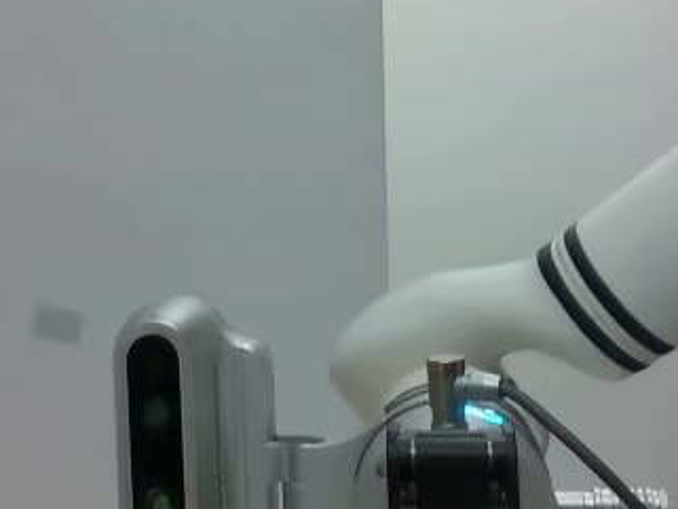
camera depth of the spot at (x=303, y=294)	0.78 m
the spot at (x=191, y=191) observed depth	0.79 m
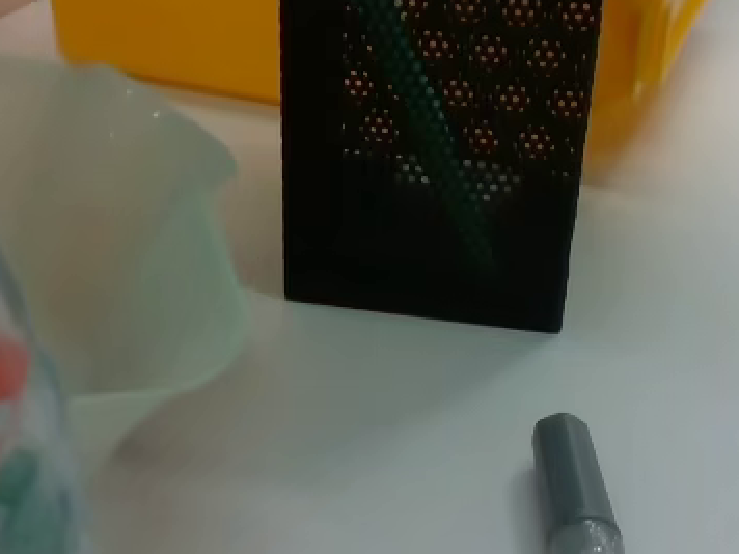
camera depth of the spot at (x=493, y=320)	0.32 m
the spot at (x=675, y=347) observed depth	0.31 m
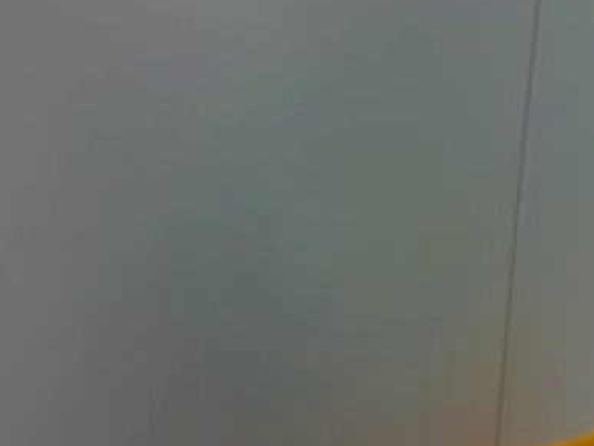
camera depth of the spot at (x=556, y=445)	0.54 m
the spot at (x=517, y=434) observed depth	0.59 m
